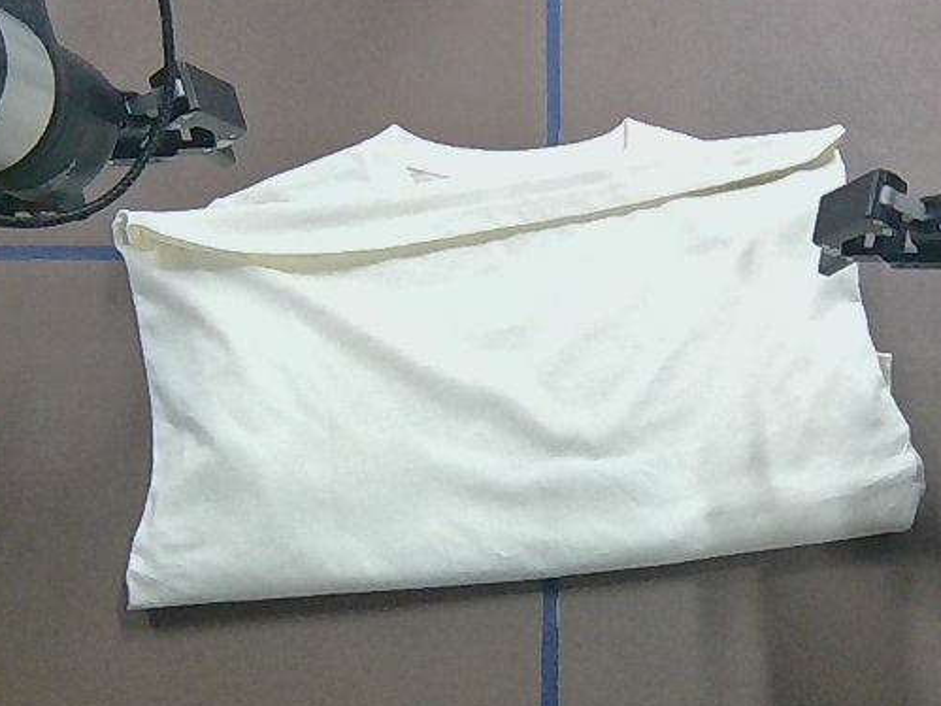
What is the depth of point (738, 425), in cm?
84.2
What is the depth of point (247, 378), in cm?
83.3
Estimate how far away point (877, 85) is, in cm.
94.5
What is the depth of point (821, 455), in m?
0.827
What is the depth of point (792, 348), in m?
0.850
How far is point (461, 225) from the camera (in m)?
0.889
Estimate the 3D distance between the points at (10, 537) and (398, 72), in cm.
41.1
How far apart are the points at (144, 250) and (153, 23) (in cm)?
20.3
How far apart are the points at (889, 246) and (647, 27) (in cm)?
35.0
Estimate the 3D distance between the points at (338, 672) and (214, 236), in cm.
29.7
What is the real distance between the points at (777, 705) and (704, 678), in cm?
4.6
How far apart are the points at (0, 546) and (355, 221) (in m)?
0.305
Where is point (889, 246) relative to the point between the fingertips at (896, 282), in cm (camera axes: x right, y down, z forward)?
-2.1, -1.2, -7.3
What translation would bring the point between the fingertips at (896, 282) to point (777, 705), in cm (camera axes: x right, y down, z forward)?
-6.8, 25.2, 1.5
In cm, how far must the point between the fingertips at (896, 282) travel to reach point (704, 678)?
26.3
